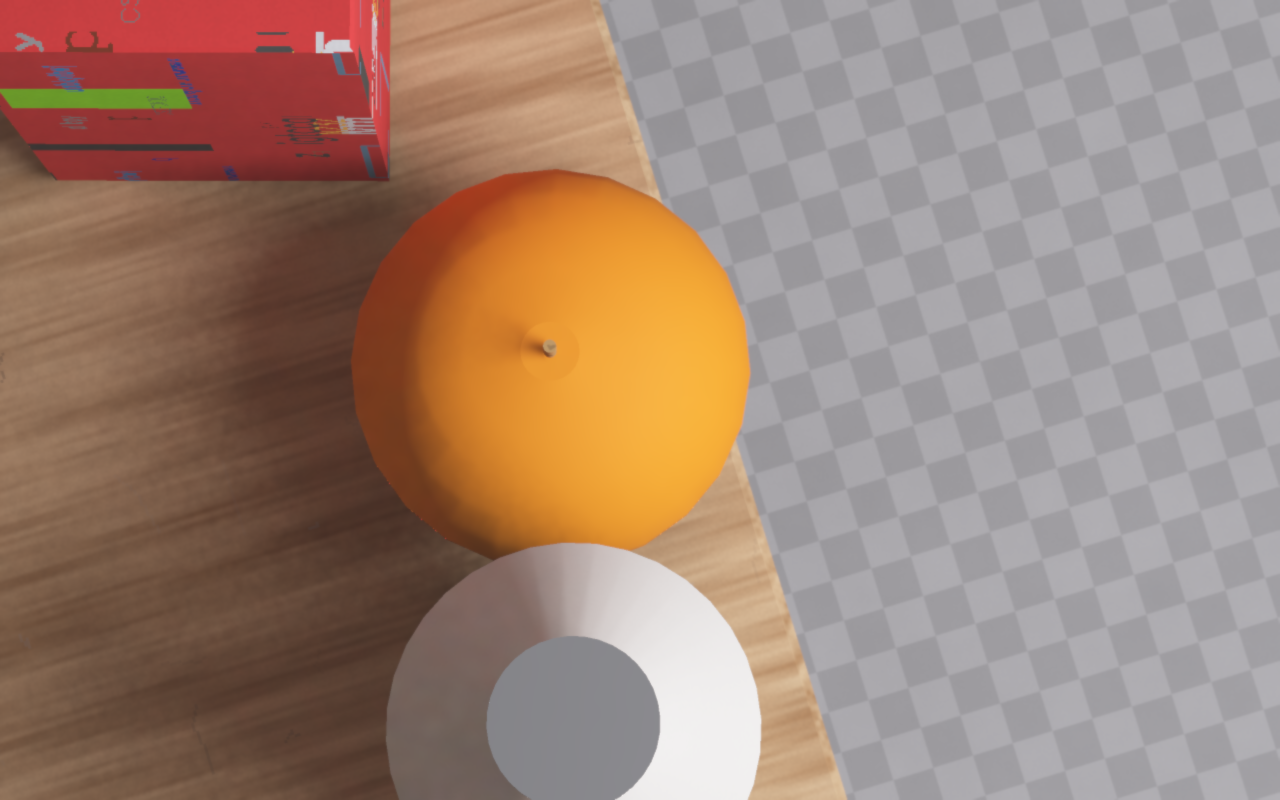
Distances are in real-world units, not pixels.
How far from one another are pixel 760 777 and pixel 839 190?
838 mm

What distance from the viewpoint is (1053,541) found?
1.850m

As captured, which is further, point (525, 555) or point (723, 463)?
point (723, 463)

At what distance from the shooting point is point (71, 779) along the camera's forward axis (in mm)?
1036

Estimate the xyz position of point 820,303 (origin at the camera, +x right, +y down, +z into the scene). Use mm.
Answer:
(66, -35, 1857)

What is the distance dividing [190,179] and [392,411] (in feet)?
0.290

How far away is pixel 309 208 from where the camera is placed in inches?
41.24

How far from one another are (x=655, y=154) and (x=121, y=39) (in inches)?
38.93

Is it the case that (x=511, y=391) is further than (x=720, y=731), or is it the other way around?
(x=511, y=391)

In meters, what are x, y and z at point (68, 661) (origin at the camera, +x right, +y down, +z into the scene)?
(-0.117, 0.054, 1.039)

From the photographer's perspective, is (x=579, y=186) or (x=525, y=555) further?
(x=579, y=186)

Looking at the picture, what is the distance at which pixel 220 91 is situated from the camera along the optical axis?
3.029ft

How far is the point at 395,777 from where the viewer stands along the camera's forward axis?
920 mm

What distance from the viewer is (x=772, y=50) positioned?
1.865 meters

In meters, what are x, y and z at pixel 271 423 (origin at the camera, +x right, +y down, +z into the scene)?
(-0.076, 0.005, 1.043)

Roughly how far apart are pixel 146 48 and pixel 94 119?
0.274 ft

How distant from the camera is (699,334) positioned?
98.4 centimetres

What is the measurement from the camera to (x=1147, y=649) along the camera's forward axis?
6.061ft

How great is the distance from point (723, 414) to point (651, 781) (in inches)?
4.59

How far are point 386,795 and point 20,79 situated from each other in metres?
0.198

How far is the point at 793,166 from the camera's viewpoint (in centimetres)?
186.1
